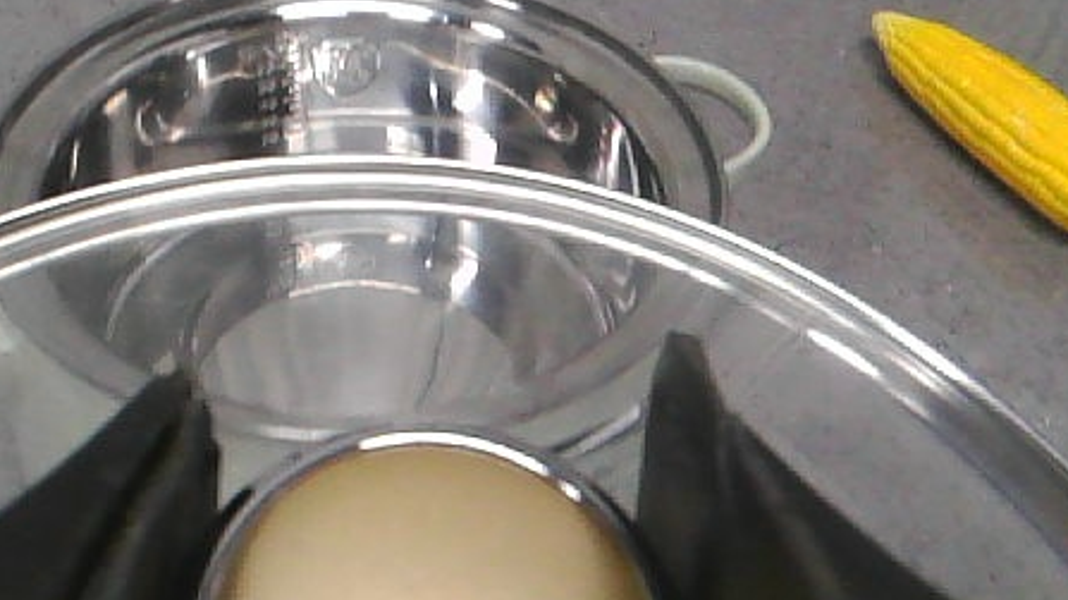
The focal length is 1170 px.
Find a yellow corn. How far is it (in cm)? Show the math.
Position in the image: (1011, 118)
Opposite edges: (975, 157), (1036, 74)
Size in pixels = √((1036 - 975)² + (157 - 74)²) = 103 px
Physical size ≈ 5.0 cm
Depth = focal length × physical size / size in pixels = 1170 × 5.0 / 103 = 56.8 cm
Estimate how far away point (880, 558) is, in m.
0.09
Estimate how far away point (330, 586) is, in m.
0.10
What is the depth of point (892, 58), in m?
0.64
